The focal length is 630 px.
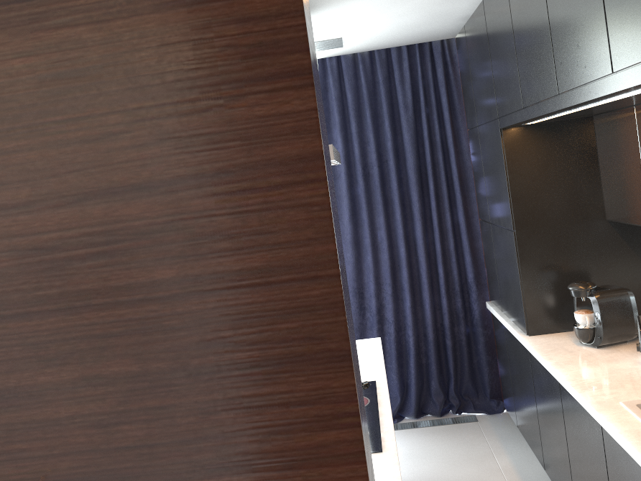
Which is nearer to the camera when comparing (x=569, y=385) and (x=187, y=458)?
(x=187, y=458)

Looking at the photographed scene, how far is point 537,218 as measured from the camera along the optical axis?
11.0ft

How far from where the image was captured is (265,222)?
17.6 inches

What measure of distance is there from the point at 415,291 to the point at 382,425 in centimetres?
205

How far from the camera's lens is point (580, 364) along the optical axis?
2.89m

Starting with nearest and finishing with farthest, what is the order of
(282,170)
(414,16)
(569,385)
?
1. (282,170)
2. (569,385)
3. (414,16)

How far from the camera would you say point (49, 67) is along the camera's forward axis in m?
0.44

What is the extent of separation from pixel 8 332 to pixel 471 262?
409cm

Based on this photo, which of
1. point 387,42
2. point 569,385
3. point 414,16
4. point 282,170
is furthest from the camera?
point 387,42

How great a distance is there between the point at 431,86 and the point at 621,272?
172cm

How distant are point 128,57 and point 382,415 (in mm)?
2364

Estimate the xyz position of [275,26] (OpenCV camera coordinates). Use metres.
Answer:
(-0.03, -0.15, 0.43)

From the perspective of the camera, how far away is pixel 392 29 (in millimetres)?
3693

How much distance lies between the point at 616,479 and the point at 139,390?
93.3 inches

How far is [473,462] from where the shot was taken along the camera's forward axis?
3.77 metres

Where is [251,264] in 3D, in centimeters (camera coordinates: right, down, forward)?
(-5, 2, 45)

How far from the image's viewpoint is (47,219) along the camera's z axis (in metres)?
0.46

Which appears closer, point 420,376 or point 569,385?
point 569,385

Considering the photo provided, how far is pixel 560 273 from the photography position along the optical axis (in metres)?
3.38

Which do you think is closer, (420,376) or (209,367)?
(209,367)

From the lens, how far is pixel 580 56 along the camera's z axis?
6.75 feet

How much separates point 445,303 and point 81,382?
406cm

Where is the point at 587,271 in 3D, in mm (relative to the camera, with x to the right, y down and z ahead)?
(1397, 159, 3368)
